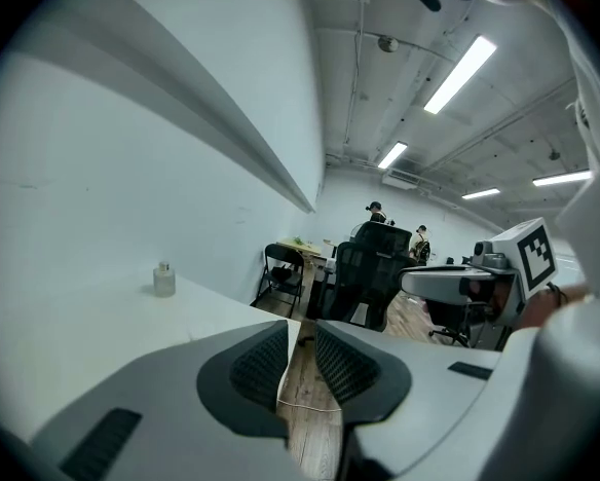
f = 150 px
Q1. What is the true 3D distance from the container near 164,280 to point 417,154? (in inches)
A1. 197.1 inches.

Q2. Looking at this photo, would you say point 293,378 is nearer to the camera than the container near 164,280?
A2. Nope.

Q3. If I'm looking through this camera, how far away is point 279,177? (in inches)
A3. 65.3 inches.

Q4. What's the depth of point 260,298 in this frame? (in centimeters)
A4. 195.2 centimeters.

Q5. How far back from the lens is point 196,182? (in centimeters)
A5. 63.0 centimeters.

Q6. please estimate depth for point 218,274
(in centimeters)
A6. 97.8 centimeters.

